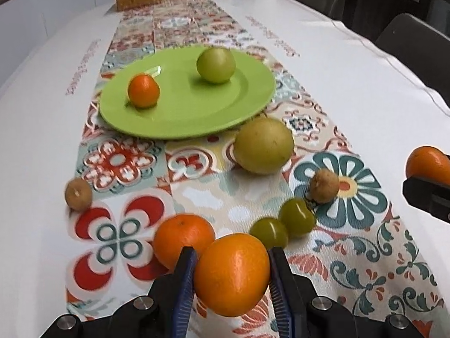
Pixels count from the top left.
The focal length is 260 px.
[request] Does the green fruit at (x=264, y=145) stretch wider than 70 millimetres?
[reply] no
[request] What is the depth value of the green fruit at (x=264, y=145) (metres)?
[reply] 0.203
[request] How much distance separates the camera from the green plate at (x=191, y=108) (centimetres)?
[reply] 29.1
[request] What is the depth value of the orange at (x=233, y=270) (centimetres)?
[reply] 9.6
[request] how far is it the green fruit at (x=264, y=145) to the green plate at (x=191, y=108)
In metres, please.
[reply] 0.128
